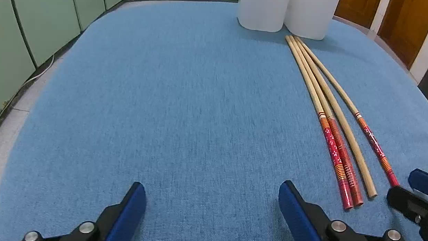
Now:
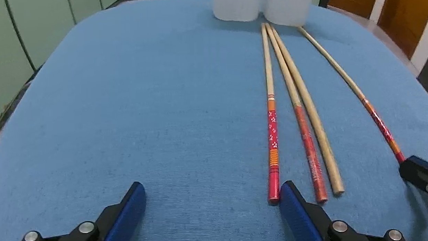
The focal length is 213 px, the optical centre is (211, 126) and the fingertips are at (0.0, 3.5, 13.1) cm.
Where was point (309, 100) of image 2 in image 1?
[340, 113]
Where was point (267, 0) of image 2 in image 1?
[292, 13]
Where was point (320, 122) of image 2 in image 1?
[352, 133]
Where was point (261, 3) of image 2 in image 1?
[285, 15]
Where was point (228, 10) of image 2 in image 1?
[254, 20]
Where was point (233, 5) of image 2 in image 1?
[260, 15]
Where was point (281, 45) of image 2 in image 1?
[308, 58]
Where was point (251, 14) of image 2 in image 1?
[277, 25]
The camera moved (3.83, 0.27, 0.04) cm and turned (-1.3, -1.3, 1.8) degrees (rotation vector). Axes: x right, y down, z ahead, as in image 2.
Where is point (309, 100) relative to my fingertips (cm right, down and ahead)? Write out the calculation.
Same point in image 1: (340, 113)
Lens distortion: too large to triangulate
Depth by eye ≈ 16.6 cm
Right of the camera ≈ 8.3 cm
Down from the camera ≈ -2.2 cm
Offset = (right, down, depth) − fingertips = (8.3, -2.2, 16.6) − (0.0, 3.5, 13.1) = (8.3, -5.7, 3.5) cm
Would the fingertips close on that exact spot? no
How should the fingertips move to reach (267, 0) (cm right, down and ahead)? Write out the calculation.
Same point in image 1: (292, 13)
Lens distortion: too large to triangulate
Depth by eye ≈ 25.3 cm
Right of the camera ≈ 7.8 cm
Down from the camera ≈ -17.6 cm
Offset = (right, down, depth) − fingertips = (7.8, -17.6, 25.3) − (0.0, 3.5, 13.1) = (7.8, -21.1, 12.2) cm
Would the fingertips close on that exact spot? no
